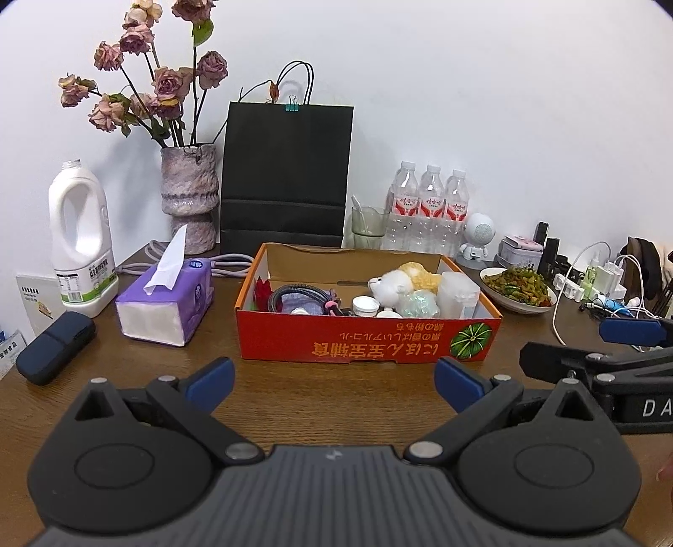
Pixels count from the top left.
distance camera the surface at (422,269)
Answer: Around 20.8 in.
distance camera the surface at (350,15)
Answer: Around 20.7 in.
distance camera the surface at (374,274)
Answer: Around 22.5 in.
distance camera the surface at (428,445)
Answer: Around 2.4 in.
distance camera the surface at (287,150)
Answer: Around 22.5 in.
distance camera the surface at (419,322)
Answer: Around 13.8 in.
